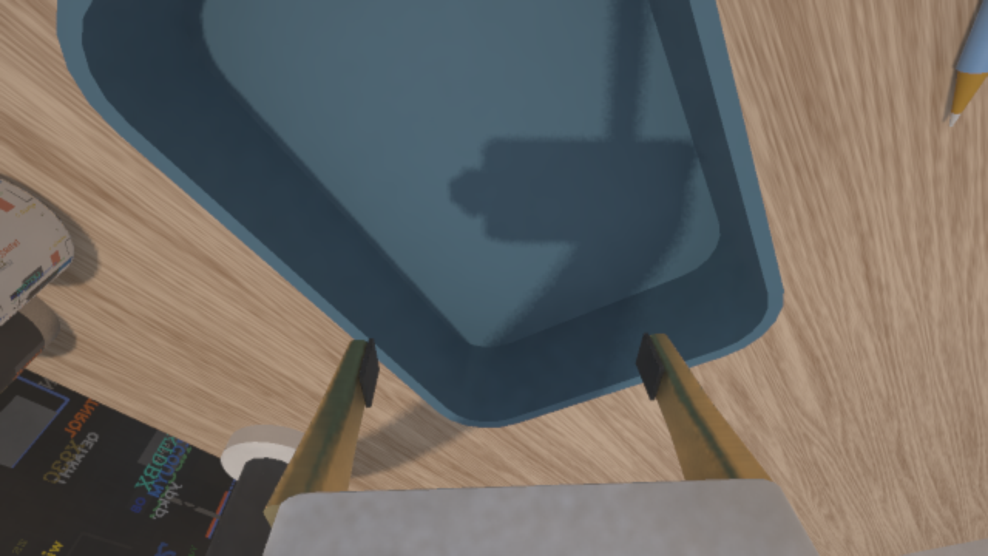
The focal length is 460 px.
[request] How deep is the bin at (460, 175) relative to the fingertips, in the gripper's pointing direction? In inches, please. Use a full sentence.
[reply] The gripper's remaining advance to be level with the bin is 5.0 inches.
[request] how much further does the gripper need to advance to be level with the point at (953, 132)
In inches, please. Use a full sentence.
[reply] Only counting the approach direction, the point at (953, 132) is forward of the fingertip plane by 4.7 inches.
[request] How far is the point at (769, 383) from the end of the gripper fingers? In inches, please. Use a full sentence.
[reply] From the fingertips, the distance to the point at (769, 383) comes to 12.5 inches.
